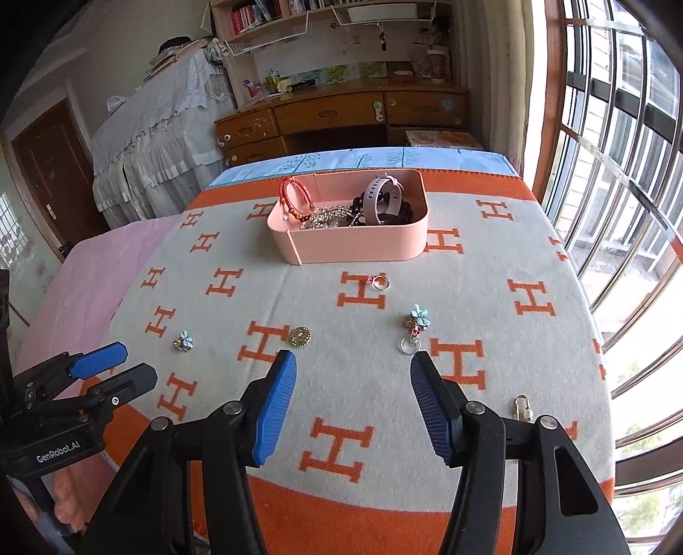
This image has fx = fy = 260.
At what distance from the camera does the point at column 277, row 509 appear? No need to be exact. In camera coordinates, the point at column 277, row 509 has a depth of 6 inches.
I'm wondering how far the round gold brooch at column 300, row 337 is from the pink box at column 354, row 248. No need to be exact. Going straight from the pink box at column 354, row 248 to the round gold brooch at column 300, row 337 covers 4 inches.
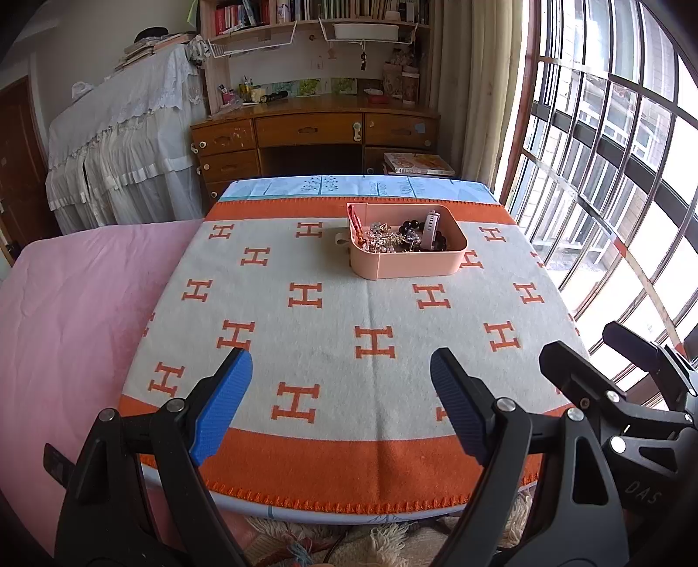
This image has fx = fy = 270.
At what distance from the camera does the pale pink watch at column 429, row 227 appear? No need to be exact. In camera coordinates, the pale pink watch at column 429, row 227 has a depth of 15 inches.
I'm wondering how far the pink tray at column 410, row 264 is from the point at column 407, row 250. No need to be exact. Going straight from the point at column 407, row 250 to the pink tray at column 410, row 264 covers 2 inches.
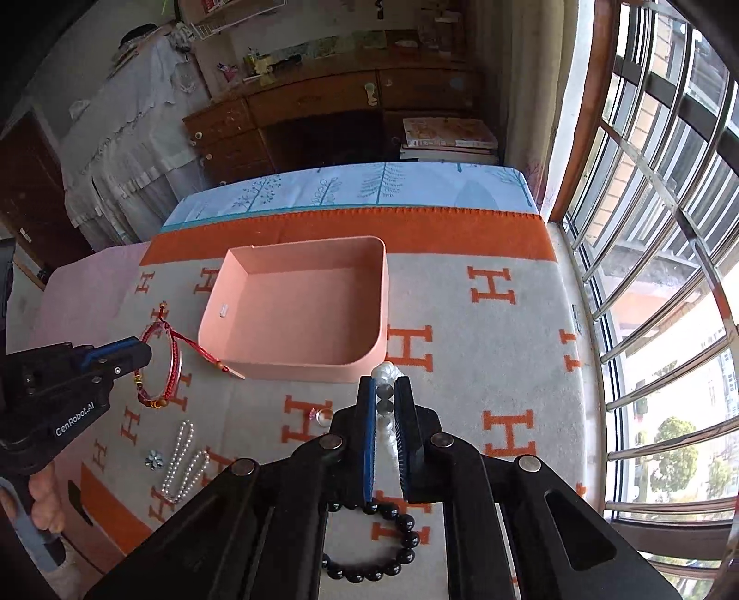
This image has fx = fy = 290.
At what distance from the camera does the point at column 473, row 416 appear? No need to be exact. In camera coordinates, the point at column 473, row 416 has a depth of 9 inches.
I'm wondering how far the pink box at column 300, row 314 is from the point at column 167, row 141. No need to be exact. Going straight from the point at column 167, row 141 to the pink box at column 300, row 314 covers 50 inches.
